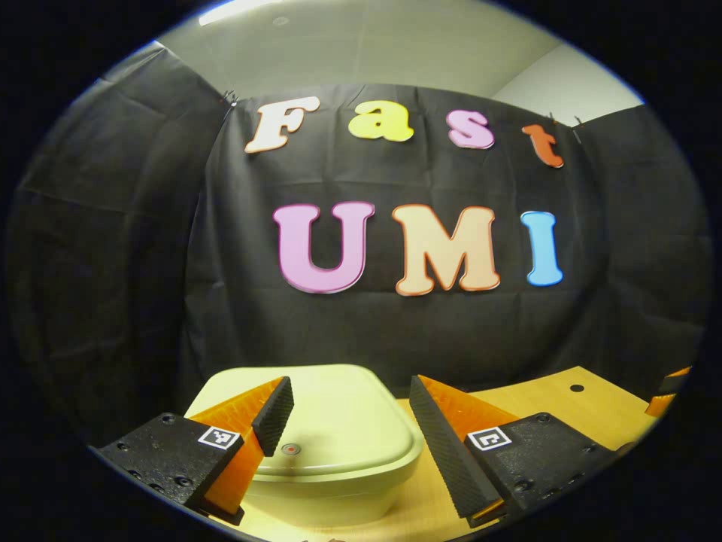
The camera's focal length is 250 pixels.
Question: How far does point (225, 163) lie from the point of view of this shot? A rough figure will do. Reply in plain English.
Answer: Depth: 66 cm.

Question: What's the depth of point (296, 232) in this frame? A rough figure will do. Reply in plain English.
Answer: Around 67 cm.

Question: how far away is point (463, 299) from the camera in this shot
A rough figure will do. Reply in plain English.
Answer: Point (463, 299) sits about 65 cm away.

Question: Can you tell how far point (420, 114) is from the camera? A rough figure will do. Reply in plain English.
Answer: Maybe 66 cm.

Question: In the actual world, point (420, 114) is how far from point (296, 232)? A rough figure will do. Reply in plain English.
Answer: Roughly 66 cm in a straight line.

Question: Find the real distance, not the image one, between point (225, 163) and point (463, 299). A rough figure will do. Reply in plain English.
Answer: roughly 94 cm

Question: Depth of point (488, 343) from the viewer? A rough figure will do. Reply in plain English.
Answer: About 64 cm from the camera.

